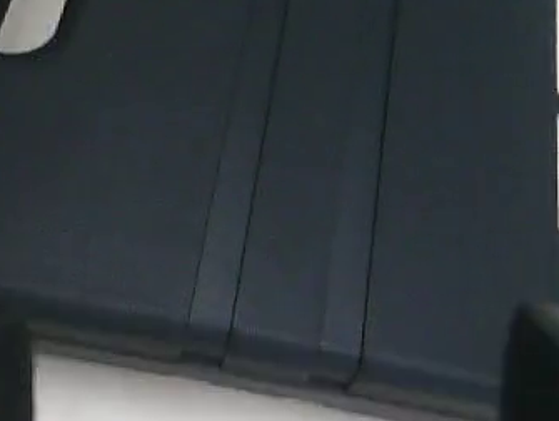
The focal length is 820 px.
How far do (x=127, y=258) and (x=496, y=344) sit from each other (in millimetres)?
105

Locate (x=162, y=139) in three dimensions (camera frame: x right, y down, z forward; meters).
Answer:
(-0.034, -0.021, 0.240)

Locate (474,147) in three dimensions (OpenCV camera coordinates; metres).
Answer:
(0.061, -0.020, 0.260)

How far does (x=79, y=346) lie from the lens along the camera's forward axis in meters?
0.23

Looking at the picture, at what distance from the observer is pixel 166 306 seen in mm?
222

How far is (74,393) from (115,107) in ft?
0.31

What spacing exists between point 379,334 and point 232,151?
6.8 centimetres

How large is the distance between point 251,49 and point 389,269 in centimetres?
8.2

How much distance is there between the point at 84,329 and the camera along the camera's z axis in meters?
0.22

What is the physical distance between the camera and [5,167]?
0.743 feet

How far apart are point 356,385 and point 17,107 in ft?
0.41

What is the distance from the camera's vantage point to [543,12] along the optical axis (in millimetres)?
292

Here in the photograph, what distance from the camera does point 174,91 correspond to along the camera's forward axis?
0.25 metres

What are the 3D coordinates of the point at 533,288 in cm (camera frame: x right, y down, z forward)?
(7.3, 2.2, 24.4)

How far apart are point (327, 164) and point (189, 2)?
70mm

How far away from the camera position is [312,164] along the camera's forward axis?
0.809ft

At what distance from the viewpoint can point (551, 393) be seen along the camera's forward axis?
106mm

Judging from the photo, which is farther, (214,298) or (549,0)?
(549,0)

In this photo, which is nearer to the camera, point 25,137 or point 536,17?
point 25,137

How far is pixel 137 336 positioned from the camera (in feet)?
0.74

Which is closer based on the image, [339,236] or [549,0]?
[339,236]
